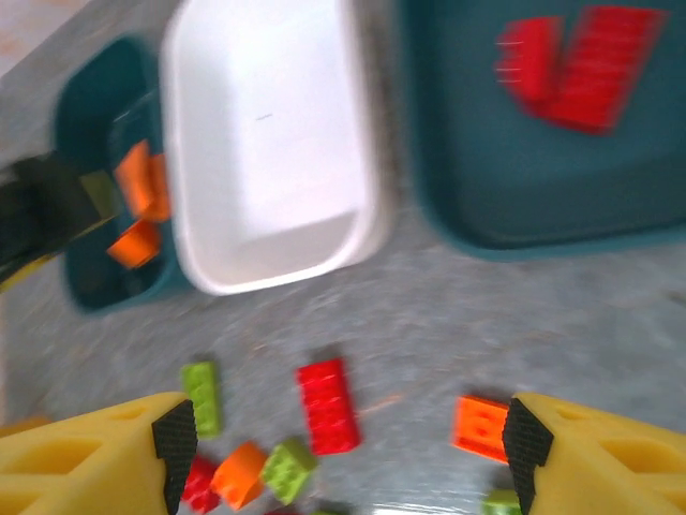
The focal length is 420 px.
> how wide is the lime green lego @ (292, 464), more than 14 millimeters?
Yes.
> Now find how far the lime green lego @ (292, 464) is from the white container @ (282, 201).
A string stretched from the white container @ (282, 201) to the lime green lego @ (292, 464) would measure 205 millimeters.
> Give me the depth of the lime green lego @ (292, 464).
The lime green lego @ (292, 464) sits 310 millimeters from the camera.
